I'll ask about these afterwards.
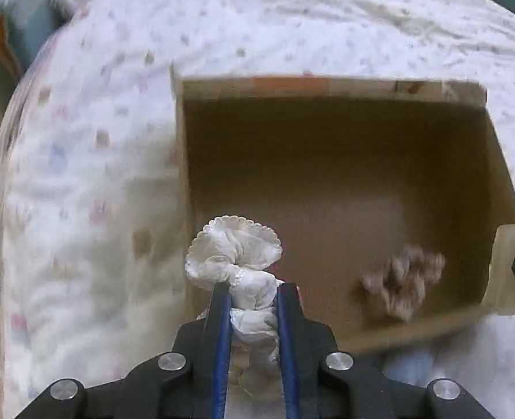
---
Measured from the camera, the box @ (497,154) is 27 cm away.
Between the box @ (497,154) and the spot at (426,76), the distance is 40 cm.
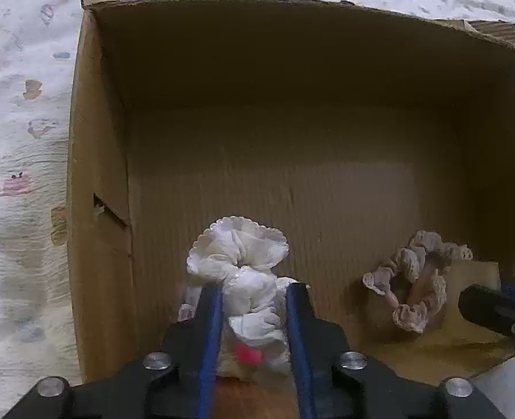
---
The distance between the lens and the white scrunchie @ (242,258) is 14 cm.
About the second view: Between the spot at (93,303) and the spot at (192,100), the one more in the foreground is the spot at (93,303).
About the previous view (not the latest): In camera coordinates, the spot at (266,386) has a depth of 11 cm.
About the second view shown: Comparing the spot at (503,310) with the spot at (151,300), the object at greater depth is the spot at (151,300).
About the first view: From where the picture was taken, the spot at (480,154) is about 29 cm away.
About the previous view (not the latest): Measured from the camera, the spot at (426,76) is 59 cm away.
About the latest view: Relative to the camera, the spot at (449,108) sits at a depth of 26 cm.
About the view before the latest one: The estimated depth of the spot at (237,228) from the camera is 14 cm.
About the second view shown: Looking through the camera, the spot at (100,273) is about 13 cm away.
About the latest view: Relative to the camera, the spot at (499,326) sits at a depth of 13 cm.
